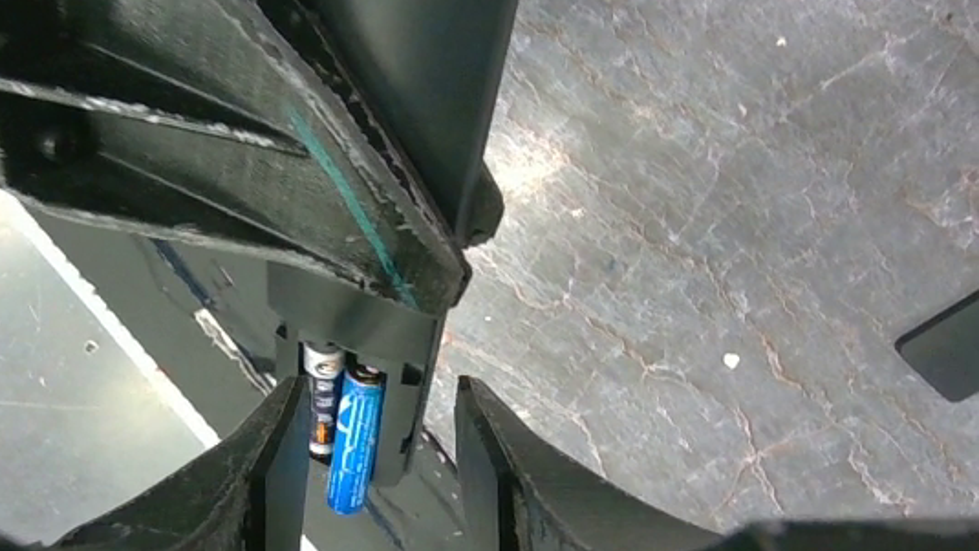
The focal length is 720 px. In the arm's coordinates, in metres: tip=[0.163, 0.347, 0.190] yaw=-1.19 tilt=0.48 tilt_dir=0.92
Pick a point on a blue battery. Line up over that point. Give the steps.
Blue battery: at (363, 394)
Going straight down, the gripper lands at: (386, 372)
Error right in the image: about -0.006 m
Error up in the image: about -0.009 m
Image right, in the arm's axes = (cos(yaw), sin(yaw)) = (cos(-1.19), sin(-1.19)) = (0.372, -0.928)
Image up, in the arm's axes = (-sin(yaw), cos(yaw)) = (0.928, 0.372)
Move = error right * image right + error up * image up = -0.006 * (0.372, -0.928) + (-0.009) * (0.928, 0.372) = (-0.011, 0.002) m
Goal = tip + move = (0.163, 0.347) + (-0.011, 0.002) = (0.152, 0.349) m
Length of the move = sqrt((-0.011)^2 + 0.002^2) = 0.011 m
Lined up to begin with (within 0.02 m)? 0.011 < 0.02, so yes
